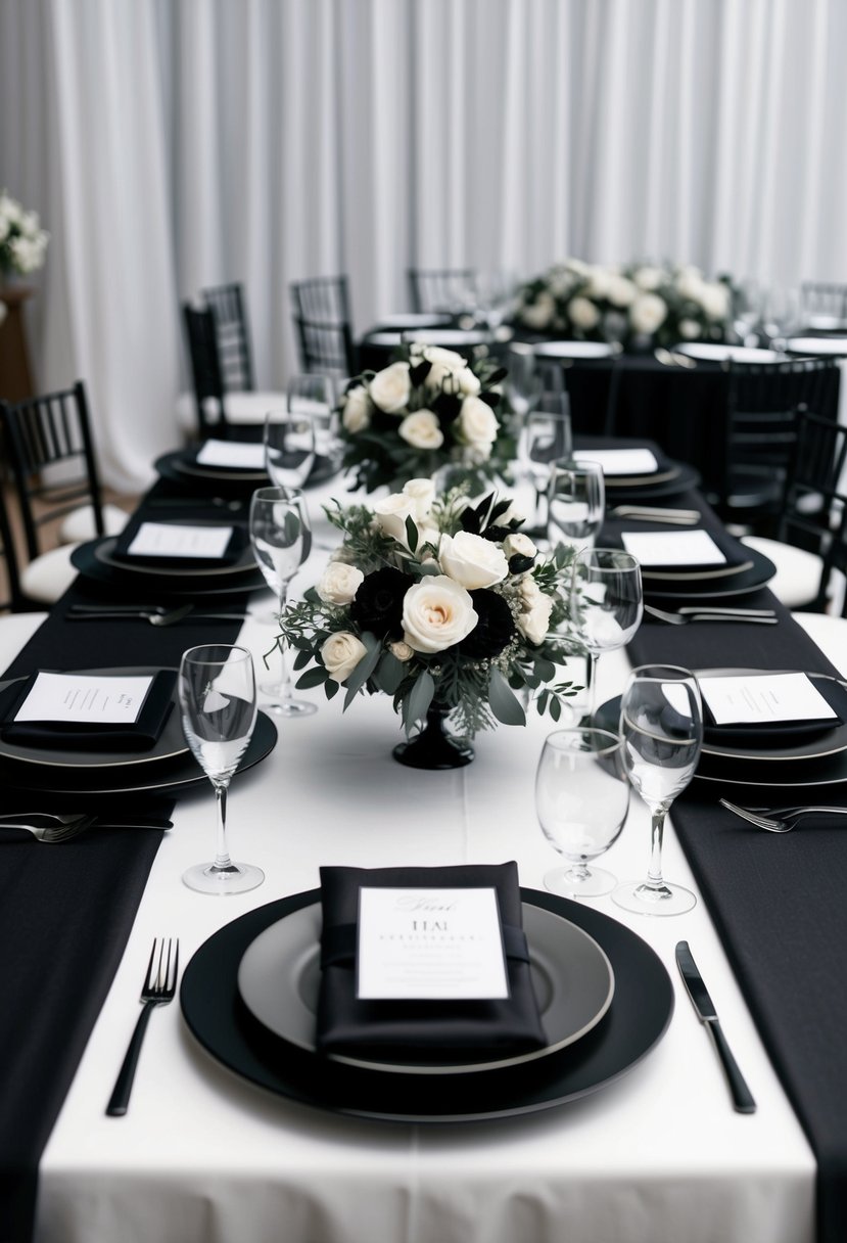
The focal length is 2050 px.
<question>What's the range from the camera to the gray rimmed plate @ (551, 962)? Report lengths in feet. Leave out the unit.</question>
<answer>4.8</answer>
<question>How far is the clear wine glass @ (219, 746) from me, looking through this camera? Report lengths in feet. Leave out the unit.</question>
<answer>5.2</answer>
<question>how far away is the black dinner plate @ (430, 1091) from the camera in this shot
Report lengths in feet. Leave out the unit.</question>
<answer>4.4</answer>
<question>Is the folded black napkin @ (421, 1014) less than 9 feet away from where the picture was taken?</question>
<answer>Yes</answer>
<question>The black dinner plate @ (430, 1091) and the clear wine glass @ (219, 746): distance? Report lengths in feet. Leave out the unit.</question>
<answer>1.2</answer>
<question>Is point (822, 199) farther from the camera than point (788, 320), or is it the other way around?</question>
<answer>point (822, 199)</answer>
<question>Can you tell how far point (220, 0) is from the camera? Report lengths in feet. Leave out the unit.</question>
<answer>19.2</answer>
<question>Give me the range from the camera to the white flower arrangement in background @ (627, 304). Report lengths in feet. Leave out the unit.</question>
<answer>15.2</answer>
